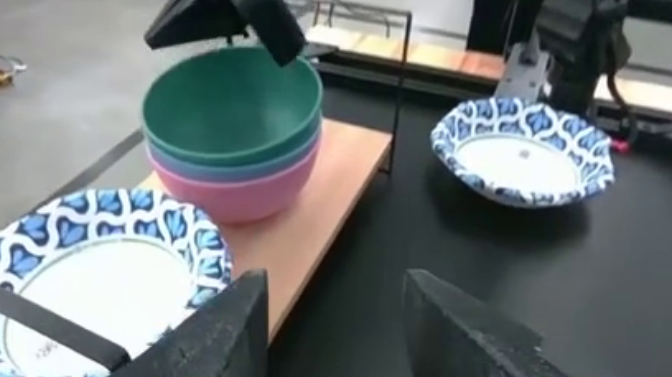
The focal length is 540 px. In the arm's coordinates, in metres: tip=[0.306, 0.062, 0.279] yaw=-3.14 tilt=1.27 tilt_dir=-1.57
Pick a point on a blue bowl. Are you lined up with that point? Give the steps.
Blue bowl: at (190, 170)
Where the gripper would land, going straight down: below the image
Gap right in the image ≈ -0.084 m
Gap up in the image ≈ 0.256 m
Image right, in the arm's axes = (cos(yaw), sin(yaw)) = (cos(-3.14), sin(-3.14)) = (-1.000, -0.002)
Image up, in the arm's axes = (-sin(yaw), cos(yaw)) = (0.002, -1.000)
Move = gap right × image right + gap up × image up = -0.084 × (-1.000, -0.002) + 0.256 × (0.002, -1.000) = (0.085, -0.256) m
Goal = tip + move = (0.306, 0.062) + (0.085, -0.256) = (0.391, -0.194) m
Length of the move = √(0.085² + (-0.256)²) = 0.270 m
Lined up (within 0.02 m)? 0.270 ≥ 0.02, so no
